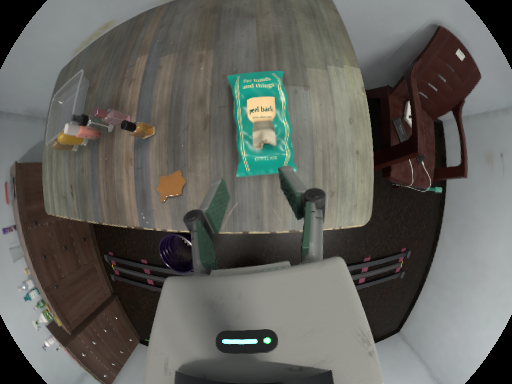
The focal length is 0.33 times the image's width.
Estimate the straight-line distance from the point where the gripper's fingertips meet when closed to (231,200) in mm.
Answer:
161

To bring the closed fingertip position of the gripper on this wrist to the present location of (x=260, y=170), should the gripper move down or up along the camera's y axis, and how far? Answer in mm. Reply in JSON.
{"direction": "up", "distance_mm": 33}

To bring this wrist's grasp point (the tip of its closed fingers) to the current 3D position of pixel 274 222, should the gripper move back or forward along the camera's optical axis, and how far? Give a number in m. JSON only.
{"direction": "forward", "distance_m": 0.157}

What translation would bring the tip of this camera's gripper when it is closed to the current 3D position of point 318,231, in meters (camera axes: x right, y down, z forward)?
(0.039, 0.026, -0.065)

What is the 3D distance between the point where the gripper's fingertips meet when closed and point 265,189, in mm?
152

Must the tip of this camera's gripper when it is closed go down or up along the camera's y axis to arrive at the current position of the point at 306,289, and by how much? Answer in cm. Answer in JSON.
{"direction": "down", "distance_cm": 3.6}

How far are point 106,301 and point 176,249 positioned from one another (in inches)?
52.48

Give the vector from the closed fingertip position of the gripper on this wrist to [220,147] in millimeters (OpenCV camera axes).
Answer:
(-63, -78, 144)

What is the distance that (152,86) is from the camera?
0.288m

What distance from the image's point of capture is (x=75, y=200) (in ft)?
1.061

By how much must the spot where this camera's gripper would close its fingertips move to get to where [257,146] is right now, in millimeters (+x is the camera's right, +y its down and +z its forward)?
(5, -67, 98)

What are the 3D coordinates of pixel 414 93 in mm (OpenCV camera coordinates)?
(594, -369, 364)

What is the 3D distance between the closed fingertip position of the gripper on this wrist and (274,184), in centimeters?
15.4

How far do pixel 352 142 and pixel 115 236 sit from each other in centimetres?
170.9

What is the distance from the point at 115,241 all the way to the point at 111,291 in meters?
0.713

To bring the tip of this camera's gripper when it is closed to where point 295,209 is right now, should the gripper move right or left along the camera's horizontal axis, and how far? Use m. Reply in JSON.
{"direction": "right", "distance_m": 0.032}

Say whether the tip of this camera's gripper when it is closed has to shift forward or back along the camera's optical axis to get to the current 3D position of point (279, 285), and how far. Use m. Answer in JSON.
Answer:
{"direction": "back", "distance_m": 0.106}

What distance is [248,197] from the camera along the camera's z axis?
0.311 metres

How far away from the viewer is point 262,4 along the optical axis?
0.835 feet

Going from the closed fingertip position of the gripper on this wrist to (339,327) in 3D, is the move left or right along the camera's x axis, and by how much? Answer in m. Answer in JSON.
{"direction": "right", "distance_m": 0.027}
